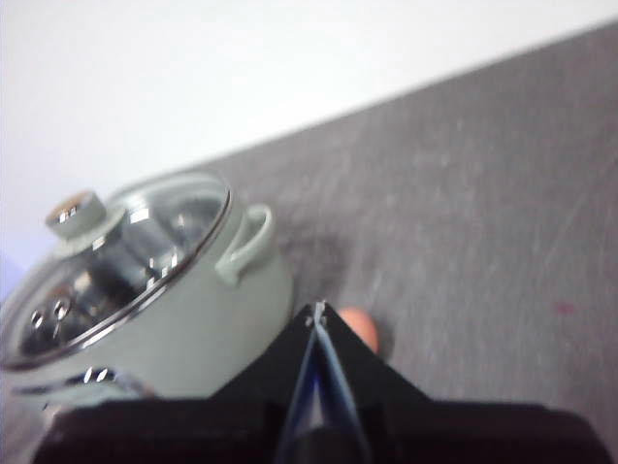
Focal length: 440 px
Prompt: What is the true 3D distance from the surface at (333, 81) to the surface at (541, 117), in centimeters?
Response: about 39.7 centimeters

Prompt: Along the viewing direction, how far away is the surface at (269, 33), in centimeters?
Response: about 76.2 centimeters

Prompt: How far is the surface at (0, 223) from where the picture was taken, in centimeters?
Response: about 132.8 centimeters

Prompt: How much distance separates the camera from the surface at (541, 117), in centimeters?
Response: about 49.8 centimeters

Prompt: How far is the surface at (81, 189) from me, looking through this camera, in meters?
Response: about 1.153 meters

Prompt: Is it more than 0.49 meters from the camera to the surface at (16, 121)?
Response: yes

